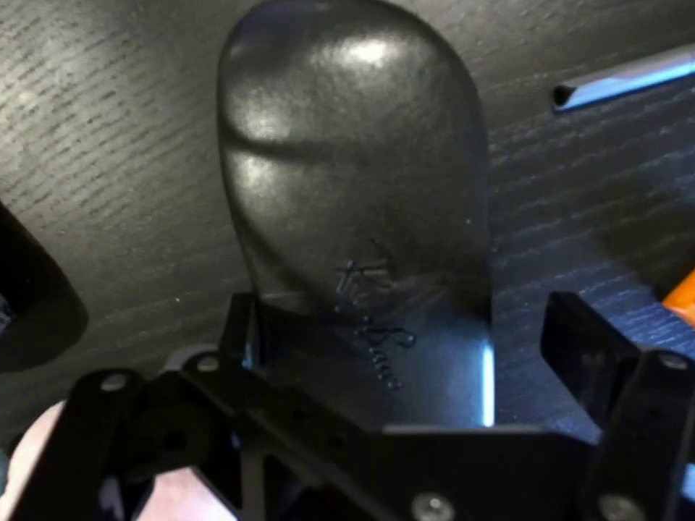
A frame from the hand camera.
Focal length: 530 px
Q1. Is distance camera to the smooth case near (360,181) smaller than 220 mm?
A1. yes

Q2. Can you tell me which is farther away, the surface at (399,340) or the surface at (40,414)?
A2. surface at (40,414)

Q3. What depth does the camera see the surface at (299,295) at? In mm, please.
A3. 164

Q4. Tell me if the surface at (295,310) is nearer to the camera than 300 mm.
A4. yes

